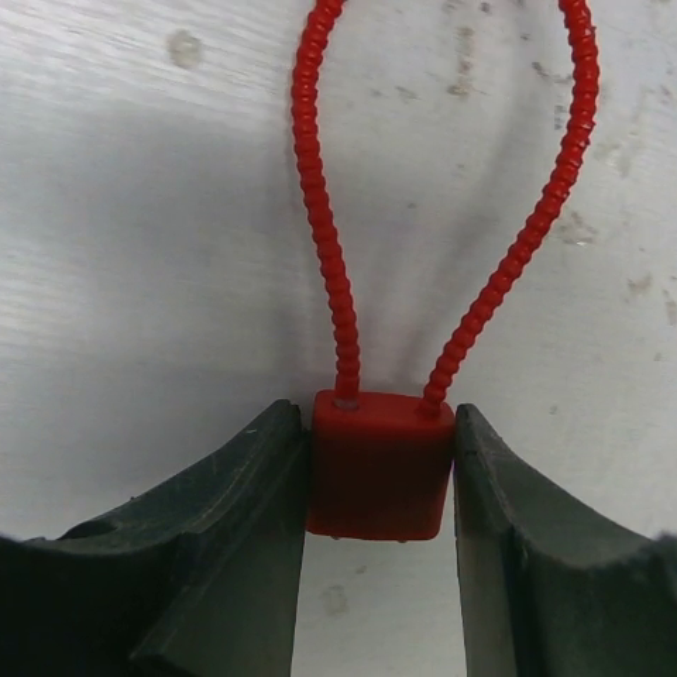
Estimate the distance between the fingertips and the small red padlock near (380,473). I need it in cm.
1.6
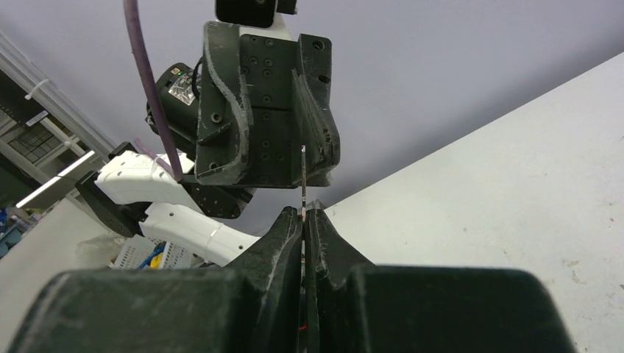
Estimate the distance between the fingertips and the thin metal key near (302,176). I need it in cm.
2.7
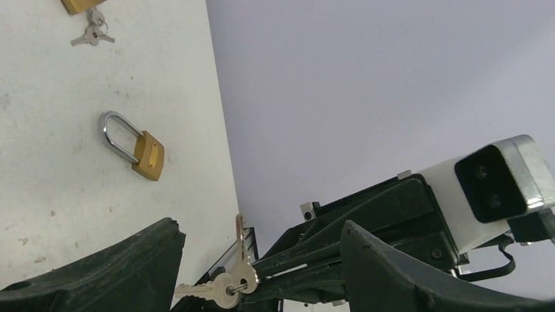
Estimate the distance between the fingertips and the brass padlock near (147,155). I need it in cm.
34.4
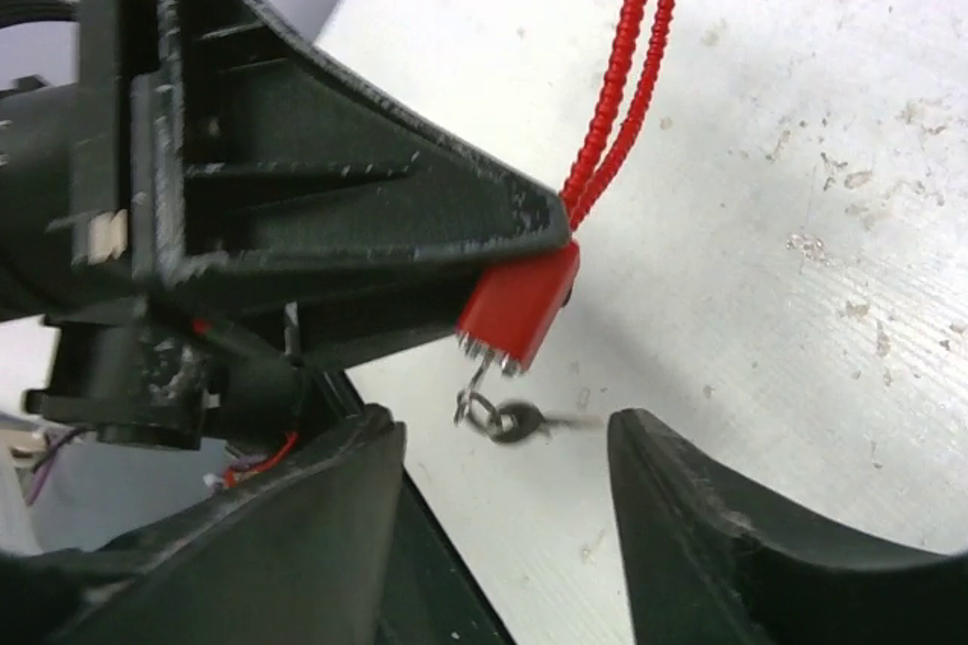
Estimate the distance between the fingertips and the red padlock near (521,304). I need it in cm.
2.7
